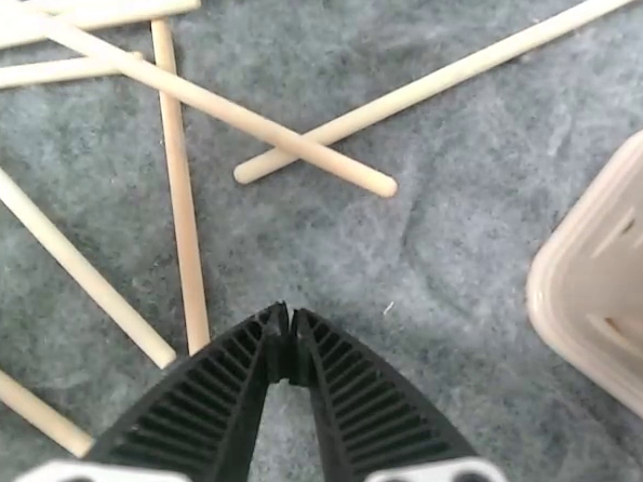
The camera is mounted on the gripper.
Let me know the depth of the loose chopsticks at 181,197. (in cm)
Approximately 14.0 cm
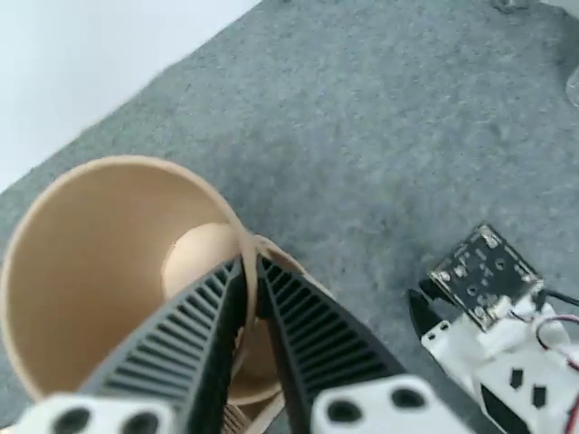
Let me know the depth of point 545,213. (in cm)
Approximately 35.8 cm
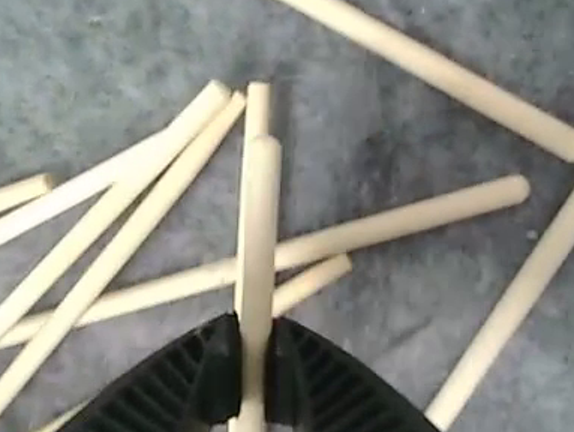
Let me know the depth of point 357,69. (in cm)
Approximately 15.7 cm
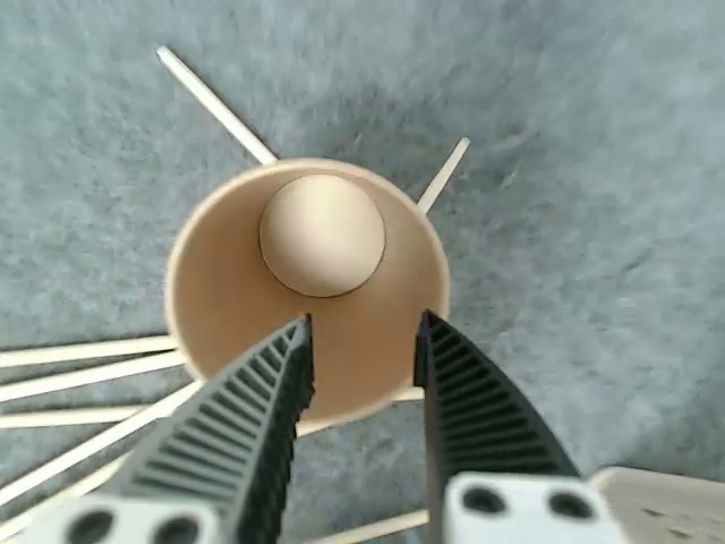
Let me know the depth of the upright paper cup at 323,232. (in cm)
Approximately 20.6 cm
